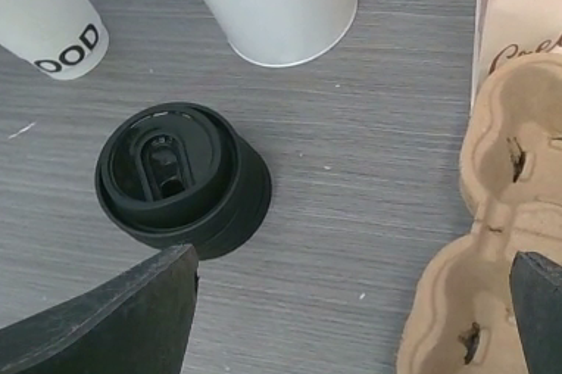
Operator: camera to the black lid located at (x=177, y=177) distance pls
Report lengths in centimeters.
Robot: 32.9 cm, roughly.
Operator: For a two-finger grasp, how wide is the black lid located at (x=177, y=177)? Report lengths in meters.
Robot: About 0.100 m, judging by the image.
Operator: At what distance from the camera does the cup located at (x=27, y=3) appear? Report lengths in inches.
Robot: Close to 15.2 in.
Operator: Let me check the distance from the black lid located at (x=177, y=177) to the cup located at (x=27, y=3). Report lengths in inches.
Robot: 7.1 in
